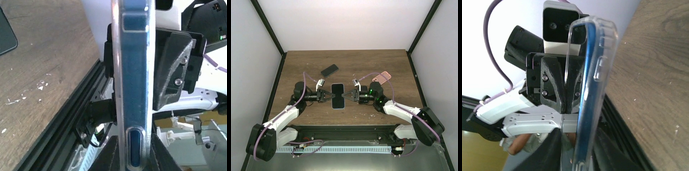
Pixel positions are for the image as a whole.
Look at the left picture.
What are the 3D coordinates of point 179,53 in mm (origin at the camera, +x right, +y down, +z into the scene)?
(53, -26, 150)

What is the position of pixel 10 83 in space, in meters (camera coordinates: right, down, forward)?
(-0.162, -0.004, 0.323)

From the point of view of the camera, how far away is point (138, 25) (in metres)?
0.051

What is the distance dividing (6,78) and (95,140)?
0.304m

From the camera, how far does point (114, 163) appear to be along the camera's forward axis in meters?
0.067

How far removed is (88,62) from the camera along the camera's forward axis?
0.633 metres

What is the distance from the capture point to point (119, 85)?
0.200 feet

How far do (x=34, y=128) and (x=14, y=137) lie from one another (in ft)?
0.148

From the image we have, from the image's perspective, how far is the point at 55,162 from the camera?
1.258 ft

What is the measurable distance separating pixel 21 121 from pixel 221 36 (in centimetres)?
32.4

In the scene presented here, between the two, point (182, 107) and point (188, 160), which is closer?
point (182, 107)

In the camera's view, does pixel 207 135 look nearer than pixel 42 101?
No

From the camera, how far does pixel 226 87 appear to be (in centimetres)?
38.9

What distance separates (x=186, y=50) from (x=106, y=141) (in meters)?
0.491

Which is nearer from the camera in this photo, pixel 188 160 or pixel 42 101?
pixel 42 101

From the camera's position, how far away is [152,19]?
0.170ft

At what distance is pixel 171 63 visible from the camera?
0.469ft

